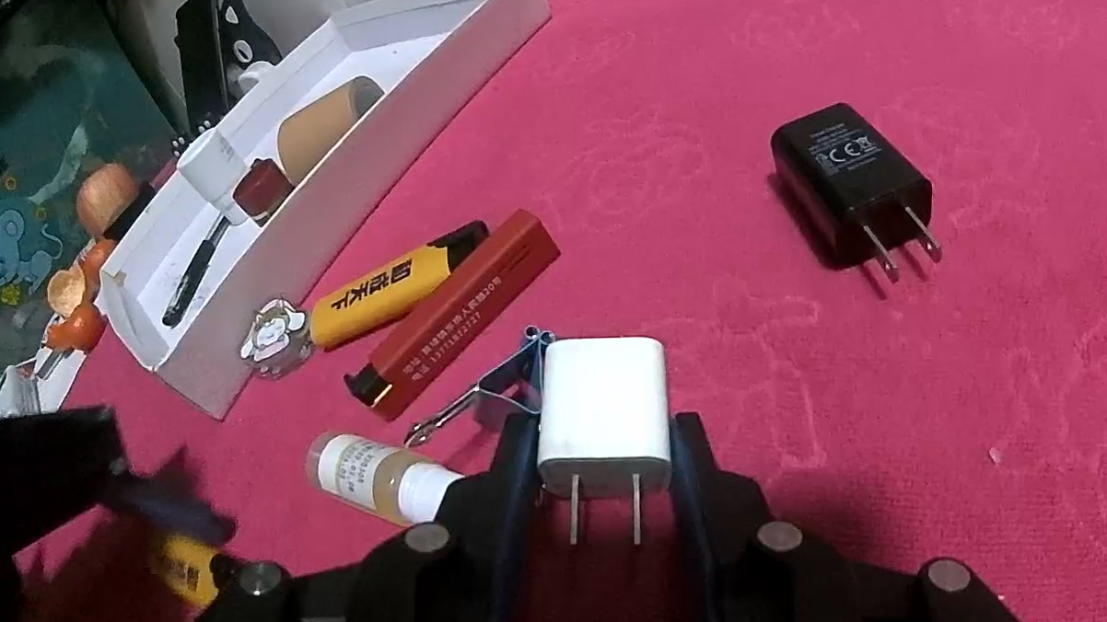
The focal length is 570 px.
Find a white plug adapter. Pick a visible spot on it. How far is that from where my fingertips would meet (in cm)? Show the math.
Where the fingertips would meet: at (607, 438), depth: about 12.9 cm
White plug adapter: at (605, 393), depth: about 11.6 cm
Forward = object depth - fingertip depth = 11.6 - 12.9 = -1.3 cm
Right of the fingertips: about 0.0 cm
Down from the fingertips: about -1.4 cm
Distance = sqrt(forward^2 + right^2 + down^2) = sqrt((-1.3)^2 + 0.0^2 + (-1.4)^2) = 1.9 cm
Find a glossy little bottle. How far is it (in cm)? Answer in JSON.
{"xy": [395, 485], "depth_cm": 12.8}
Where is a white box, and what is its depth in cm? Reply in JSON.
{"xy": [431, 77], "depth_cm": 25.9}
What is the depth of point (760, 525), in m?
0.08
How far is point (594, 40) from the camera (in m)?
0.28
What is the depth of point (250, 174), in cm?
24.8
